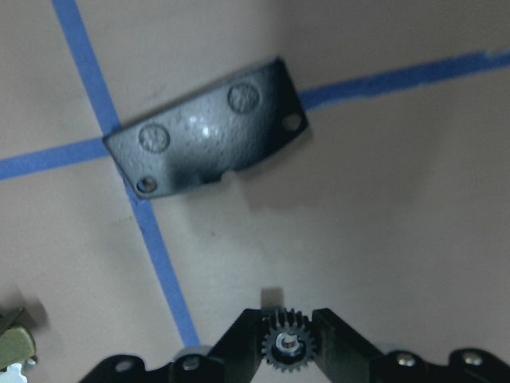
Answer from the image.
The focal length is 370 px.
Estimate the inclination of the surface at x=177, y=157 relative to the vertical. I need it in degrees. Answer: 89
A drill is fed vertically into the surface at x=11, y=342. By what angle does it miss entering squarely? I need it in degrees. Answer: 10
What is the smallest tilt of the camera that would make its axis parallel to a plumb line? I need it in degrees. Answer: 20
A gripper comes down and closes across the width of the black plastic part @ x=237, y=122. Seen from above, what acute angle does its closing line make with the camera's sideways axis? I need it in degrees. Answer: 69
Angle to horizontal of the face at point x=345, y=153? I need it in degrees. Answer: 0
